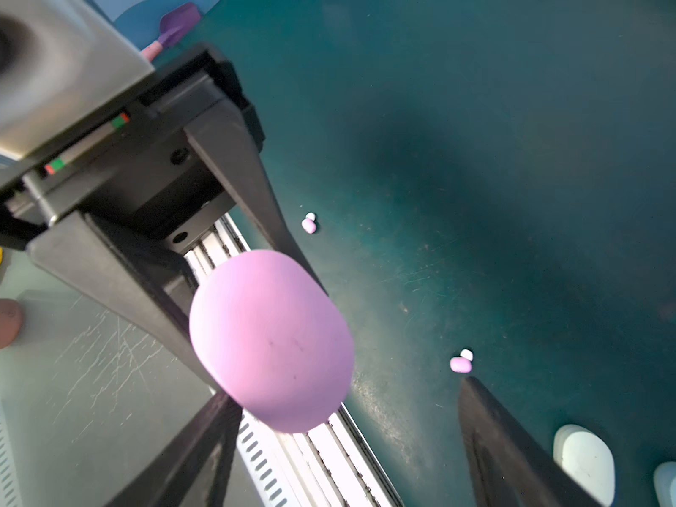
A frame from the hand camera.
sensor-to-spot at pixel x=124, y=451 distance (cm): 41
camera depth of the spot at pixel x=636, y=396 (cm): 29
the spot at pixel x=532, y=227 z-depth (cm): 33
